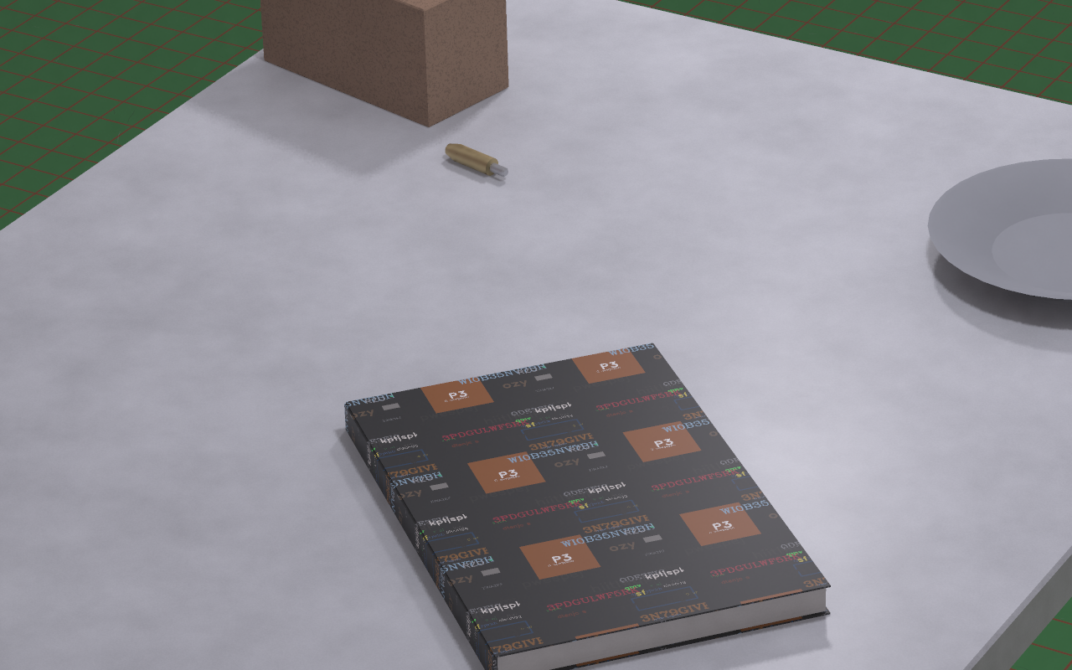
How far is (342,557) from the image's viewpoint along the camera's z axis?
6.644 ft

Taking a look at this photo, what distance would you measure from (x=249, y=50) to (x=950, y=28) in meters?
0.70

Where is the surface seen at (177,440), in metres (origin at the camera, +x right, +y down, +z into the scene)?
(-0.184, 0.054, 2.125)

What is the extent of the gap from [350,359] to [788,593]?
33.6 centimetres

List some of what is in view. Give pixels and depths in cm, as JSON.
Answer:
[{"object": "book", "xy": [582, 512], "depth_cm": 202.5}]

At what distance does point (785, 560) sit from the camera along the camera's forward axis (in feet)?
6.50

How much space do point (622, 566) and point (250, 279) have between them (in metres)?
0.38

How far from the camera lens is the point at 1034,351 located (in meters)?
2.18

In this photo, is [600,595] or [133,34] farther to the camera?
[133,34]

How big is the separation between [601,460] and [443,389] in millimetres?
108

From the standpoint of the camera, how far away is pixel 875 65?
8.127 feet

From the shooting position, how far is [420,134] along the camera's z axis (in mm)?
2415

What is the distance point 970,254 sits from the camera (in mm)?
2250

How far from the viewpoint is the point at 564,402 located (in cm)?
211.5

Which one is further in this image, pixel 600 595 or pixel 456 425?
pixel 456 425

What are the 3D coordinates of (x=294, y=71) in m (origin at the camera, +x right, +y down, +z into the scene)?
(-0.145, -0.158, 2.487)

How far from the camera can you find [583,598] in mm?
1959

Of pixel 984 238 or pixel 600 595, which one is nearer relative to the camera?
pixel 600 595
